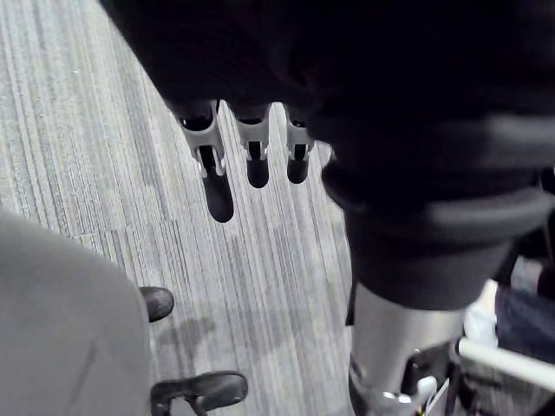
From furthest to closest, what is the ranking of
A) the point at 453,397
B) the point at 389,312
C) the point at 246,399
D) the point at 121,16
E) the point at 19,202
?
1. the point at 453,397
2. the point at 246,399
3. the point at 19,202
4. the point at 389,312
5. the point at 121,16

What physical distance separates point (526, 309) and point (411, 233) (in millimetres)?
1098

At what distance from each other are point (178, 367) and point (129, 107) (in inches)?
21.48

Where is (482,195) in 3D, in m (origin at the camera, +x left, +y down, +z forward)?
(-0.051, -0.006, 0.070)

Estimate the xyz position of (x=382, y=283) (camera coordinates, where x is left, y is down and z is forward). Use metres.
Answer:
(-0.031, 0.020, 0.084)

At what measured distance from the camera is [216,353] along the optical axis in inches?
23.97

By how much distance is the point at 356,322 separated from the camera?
0.357 ft

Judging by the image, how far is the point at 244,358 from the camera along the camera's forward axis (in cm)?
63.5

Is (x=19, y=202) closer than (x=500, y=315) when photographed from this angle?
Yes

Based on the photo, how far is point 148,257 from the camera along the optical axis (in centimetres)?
55.3

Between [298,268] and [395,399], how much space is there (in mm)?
594

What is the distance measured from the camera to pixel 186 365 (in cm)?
58.7

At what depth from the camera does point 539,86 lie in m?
0.05

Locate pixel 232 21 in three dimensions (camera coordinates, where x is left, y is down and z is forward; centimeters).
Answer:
(1.2, -4.5, 6.1)

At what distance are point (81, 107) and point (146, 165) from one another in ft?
0.47

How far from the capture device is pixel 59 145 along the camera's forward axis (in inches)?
19.11

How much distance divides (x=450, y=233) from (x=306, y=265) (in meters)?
0.65

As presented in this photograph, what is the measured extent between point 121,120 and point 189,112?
0.53m

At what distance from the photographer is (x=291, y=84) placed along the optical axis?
7.0 cm

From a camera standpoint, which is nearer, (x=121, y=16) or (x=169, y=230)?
(x=121, y=16)

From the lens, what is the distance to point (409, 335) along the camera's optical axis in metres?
0.09

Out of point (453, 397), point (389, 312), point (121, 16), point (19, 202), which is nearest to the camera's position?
point (121, 16)

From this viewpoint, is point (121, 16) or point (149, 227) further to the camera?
point (149, 227)
